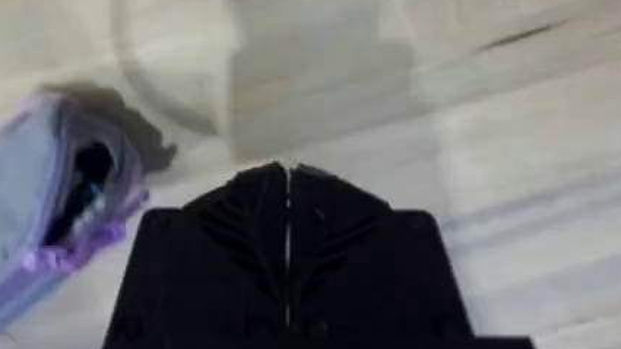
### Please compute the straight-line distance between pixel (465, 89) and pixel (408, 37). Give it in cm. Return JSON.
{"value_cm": 5.1}

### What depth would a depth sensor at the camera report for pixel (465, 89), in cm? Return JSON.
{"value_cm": 33.9}

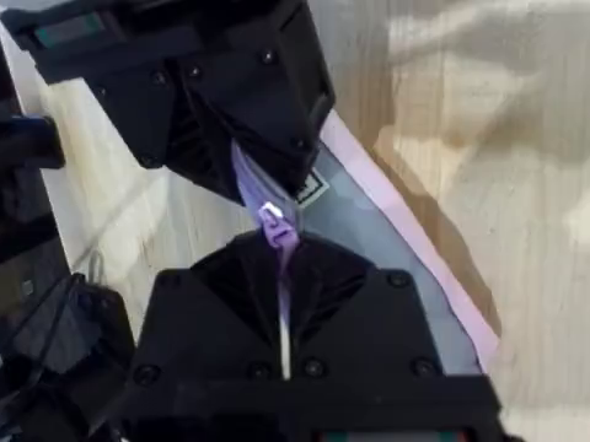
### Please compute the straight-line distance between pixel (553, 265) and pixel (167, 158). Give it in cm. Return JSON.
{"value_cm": 20.6}

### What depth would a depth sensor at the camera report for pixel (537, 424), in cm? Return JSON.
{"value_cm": 28.4}

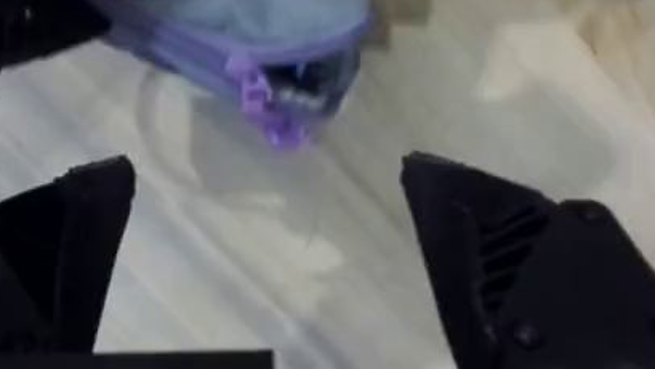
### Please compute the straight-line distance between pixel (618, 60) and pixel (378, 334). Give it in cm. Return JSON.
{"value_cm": 20.4}

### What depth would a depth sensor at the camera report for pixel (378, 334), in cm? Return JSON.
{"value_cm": 37.5}

